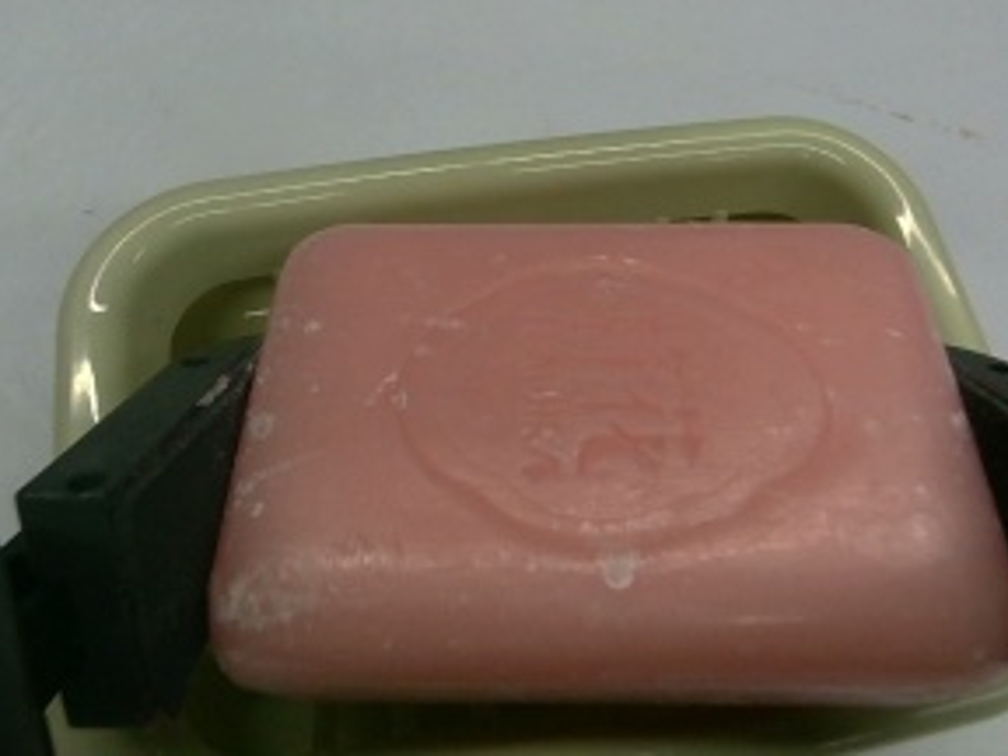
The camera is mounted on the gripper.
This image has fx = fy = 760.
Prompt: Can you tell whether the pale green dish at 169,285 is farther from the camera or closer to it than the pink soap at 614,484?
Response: farther

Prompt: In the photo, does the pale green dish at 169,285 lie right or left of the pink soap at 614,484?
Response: left

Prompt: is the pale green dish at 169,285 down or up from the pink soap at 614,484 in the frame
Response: up

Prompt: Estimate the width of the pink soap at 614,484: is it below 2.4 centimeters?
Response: Nope.

